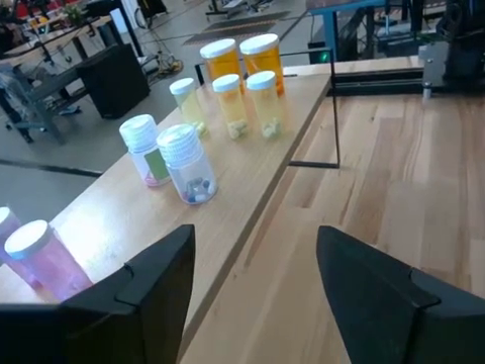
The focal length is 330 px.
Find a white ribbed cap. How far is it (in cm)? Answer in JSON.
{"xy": [139, 130], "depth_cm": 28.3}
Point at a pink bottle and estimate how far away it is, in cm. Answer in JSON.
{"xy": [35, 247], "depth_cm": 18.6}
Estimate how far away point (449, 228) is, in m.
0.359
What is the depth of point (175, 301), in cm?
7.9
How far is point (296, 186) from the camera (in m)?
0.484
